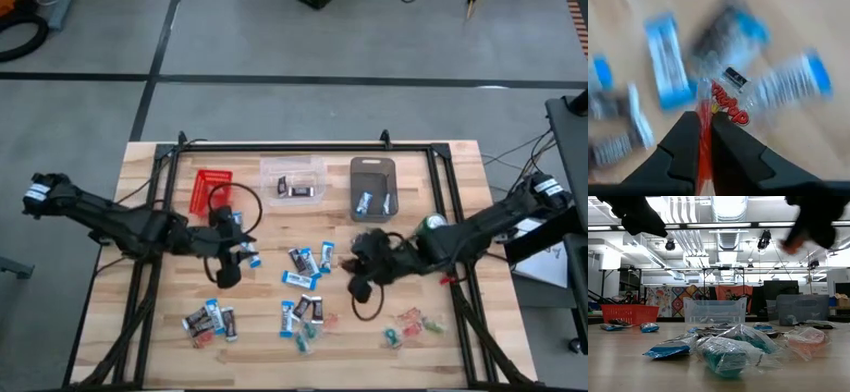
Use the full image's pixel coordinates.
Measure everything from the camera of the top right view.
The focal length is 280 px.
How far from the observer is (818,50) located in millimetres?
266

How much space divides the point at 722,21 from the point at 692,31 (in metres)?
0.03

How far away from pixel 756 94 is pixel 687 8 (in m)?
0.12

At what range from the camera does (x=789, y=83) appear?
0.25 m

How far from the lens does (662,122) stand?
26.2 centimetres

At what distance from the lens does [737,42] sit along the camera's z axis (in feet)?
0.88

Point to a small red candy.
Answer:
(726, 105)

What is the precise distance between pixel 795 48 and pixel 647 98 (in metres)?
0.15

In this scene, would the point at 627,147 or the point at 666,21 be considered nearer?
the point at 627,147

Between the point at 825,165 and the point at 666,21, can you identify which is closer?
the point at 825,165

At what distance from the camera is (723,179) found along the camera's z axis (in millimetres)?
83

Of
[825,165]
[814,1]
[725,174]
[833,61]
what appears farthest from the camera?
[814,1]

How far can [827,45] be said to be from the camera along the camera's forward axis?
0.27 m

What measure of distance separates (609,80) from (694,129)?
0.22 m

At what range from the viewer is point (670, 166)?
0.07 m

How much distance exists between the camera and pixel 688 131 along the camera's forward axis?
0.281 feet

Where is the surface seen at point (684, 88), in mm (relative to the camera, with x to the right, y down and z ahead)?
(-33, -9, 263)

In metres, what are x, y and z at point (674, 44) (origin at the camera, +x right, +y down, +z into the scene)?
(-0.046, -0.054, 0.278)
